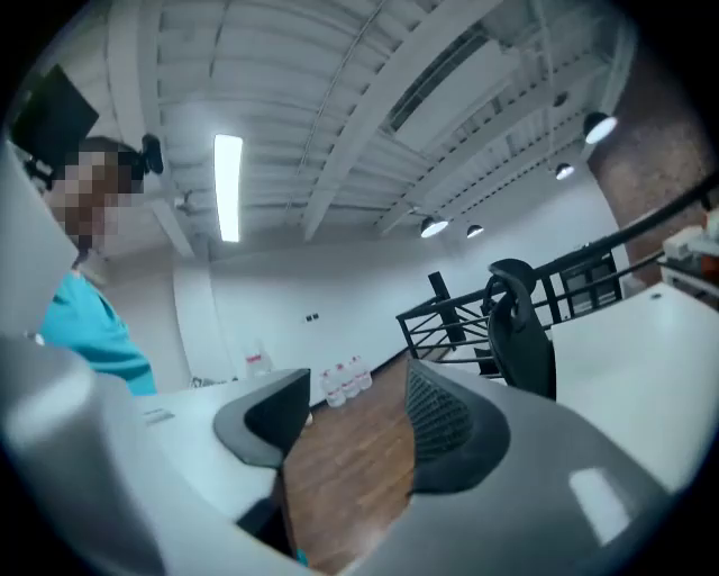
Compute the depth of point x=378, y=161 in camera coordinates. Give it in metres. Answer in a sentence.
Point x=378, y=161 appears at a camera distance of 2.484 m.
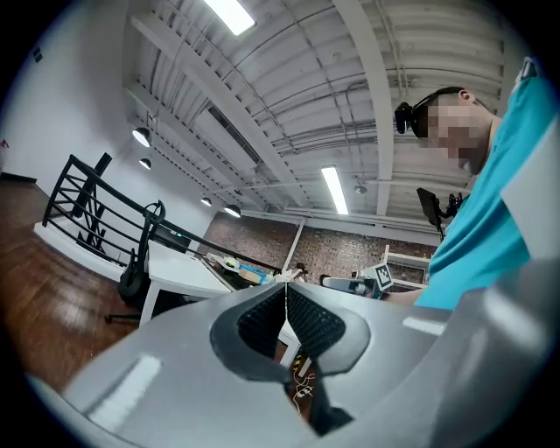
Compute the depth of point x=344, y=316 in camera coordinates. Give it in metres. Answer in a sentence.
Point x=344, y=316 appears at a camera distance of 0.063 m.
